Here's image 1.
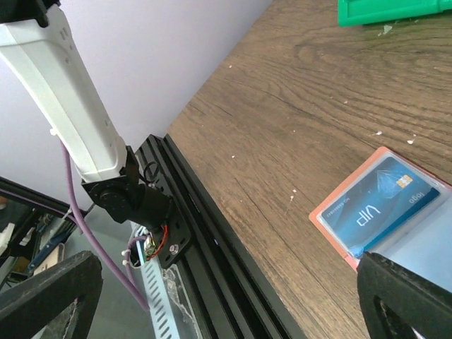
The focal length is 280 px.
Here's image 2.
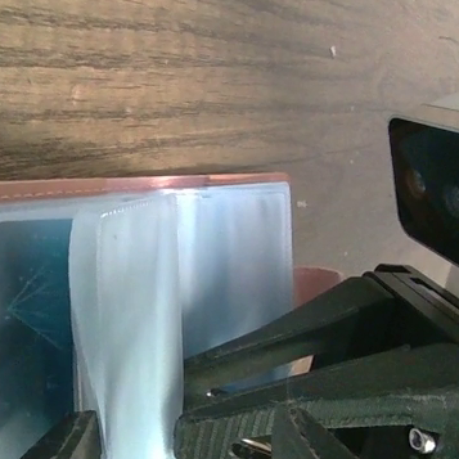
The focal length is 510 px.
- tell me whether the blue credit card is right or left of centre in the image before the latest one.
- right
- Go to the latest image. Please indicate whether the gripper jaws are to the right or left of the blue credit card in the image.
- right
